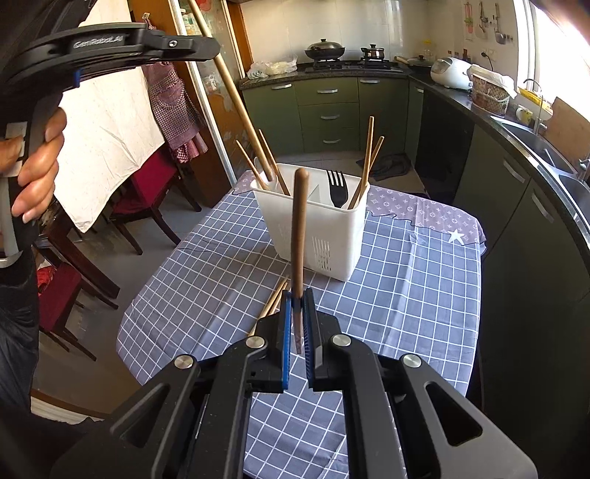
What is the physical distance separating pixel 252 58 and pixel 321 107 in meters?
0.916

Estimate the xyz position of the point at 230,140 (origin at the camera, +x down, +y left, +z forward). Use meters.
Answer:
(-0.687, 0.419, 1.370)

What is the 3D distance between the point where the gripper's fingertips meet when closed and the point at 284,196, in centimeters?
16.0

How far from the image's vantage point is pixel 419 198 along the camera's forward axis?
43.9 centimetres

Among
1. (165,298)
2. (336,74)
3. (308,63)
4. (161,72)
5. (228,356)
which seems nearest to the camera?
(228,356)

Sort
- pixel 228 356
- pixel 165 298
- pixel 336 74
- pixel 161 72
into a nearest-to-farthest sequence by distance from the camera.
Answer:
pixel 228 356 → pixel 165 298 → pixel 161 72 → pixel 336 74

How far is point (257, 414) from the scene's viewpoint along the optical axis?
0.238 m

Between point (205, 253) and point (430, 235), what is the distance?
44.7 centimetres

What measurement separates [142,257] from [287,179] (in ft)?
5.603

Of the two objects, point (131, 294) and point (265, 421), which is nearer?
point (265, 421)

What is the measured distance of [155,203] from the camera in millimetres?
1224

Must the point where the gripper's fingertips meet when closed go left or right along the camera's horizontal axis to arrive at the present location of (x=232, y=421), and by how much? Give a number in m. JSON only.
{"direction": "left", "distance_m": 0.017}

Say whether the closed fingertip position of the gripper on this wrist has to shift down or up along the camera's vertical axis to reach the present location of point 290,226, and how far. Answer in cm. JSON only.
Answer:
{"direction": "up", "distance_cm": 5.8}

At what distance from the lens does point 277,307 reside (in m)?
0.342

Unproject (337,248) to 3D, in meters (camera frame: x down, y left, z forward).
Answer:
(0.006, -0.057, 0.285)

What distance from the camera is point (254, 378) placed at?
6.4 centimetres

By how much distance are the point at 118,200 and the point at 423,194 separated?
2.202 m

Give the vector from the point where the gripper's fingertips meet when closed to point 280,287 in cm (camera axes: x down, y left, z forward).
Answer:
(3.4, 2.2, 22.9)

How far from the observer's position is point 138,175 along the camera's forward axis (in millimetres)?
1026

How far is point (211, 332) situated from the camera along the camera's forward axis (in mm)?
328

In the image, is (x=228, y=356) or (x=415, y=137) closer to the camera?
(x=228, y=356)

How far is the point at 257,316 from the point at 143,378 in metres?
0.244

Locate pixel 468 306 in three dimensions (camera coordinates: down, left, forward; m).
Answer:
(0.100, -0.281, 0.273)

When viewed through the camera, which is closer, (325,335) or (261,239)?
(325,335)

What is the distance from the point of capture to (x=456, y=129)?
801mm

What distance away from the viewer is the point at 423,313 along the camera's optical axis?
28.8 cm

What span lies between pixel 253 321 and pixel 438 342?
28.2 cm
